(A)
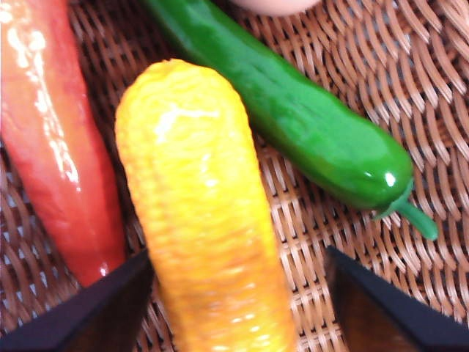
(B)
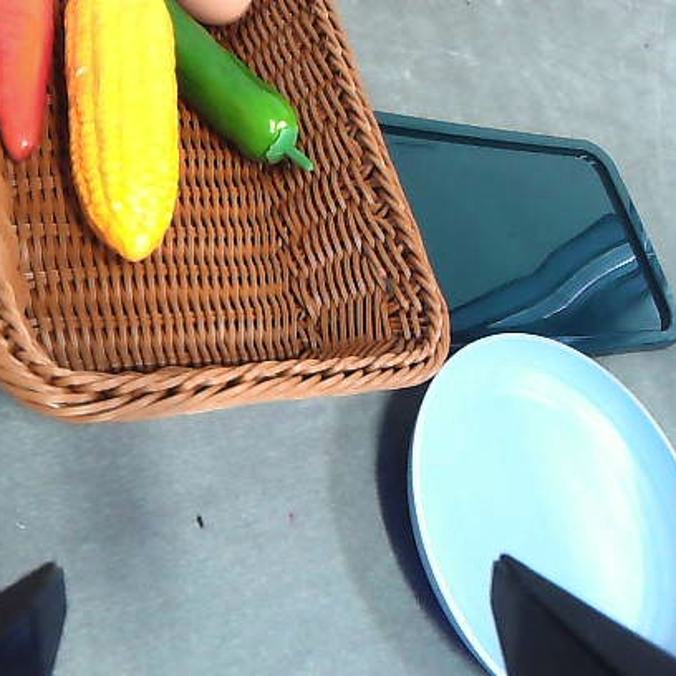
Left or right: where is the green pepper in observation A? right
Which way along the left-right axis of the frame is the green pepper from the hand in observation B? left
